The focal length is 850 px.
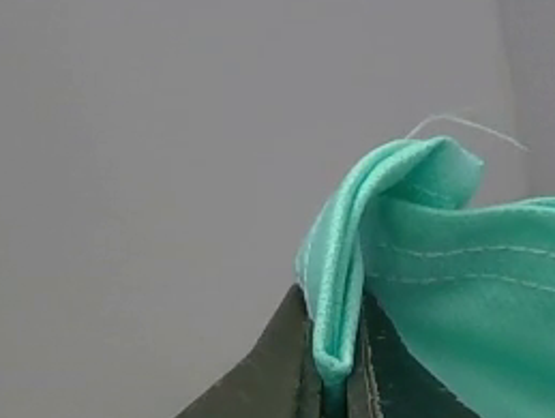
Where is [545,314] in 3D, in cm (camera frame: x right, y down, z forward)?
(4.9, 1.9, 15.0)

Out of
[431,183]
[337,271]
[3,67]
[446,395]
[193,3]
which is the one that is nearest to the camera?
[446,395]

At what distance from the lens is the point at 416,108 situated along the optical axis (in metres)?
0.750

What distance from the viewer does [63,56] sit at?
56.8cm

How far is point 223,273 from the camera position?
0.710 meters

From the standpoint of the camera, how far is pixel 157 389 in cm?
71.9

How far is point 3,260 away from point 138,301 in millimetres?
115

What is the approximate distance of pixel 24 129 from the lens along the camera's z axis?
57.5 cm

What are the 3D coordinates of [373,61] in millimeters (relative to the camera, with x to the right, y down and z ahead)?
(81, -124, 704)

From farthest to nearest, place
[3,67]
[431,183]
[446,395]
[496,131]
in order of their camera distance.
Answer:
[496,131]
[3,67]
[431,183]
[446,395]

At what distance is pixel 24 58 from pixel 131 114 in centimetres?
8.5

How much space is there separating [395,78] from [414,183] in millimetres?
595

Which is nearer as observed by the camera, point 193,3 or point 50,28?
point 50,28

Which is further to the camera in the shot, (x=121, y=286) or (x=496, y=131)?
(x=496, y=131)

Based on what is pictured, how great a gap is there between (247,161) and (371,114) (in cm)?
12.4

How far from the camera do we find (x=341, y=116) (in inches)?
27.92

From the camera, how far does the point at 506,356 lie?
0.153 metres

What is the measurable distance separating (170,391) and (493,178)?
15.04 inches

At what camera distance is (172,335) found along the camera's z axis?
0.705 metres

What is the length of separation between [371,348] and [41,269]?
1.787ft

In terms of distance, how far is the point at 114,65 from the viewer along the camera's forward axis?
588 millimetres

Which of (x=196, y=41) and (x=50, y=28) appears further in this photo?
(x=196, y=41)

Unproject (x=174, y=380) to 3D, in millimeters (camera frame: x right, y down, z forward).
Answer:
(-86, 145, 726)
